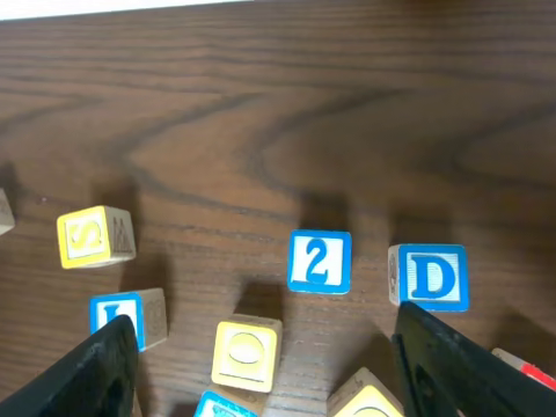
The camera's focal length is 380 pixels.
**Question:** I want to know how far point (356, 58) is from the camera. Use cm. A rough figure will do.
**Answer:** 23 centimeters

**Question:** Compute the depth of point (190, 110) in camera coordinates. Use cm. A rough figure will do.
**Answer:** 24 centimeters

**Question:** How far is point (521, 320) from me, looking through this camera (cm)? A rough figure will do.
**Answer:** 20 centimeters

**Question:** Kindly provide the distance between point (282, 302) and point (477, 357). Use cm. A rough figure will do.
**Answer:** 15 centimeters

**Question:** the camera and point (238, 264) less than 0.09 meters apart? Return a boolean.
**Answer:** false

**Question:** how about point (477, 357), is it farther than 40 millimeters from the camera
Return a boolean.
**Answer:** true

